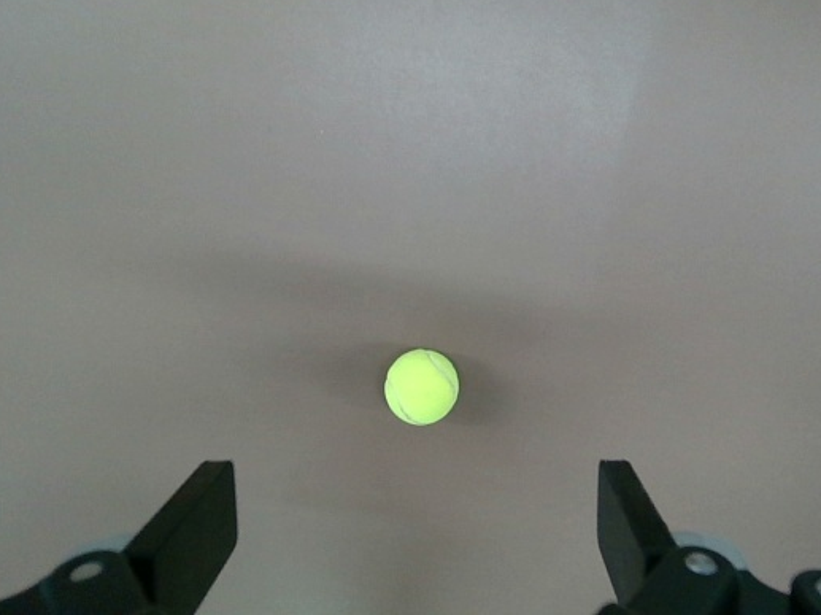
What advance is still needed to bring the fingertips level with the yellow-green tennis ball located at (423, 383)? Roughly is fine.
Around 352 mm.

Can you confirm the jaws are lined up with the yellow-green tennis ball located at (423, 383) to within 50 mm?
No.

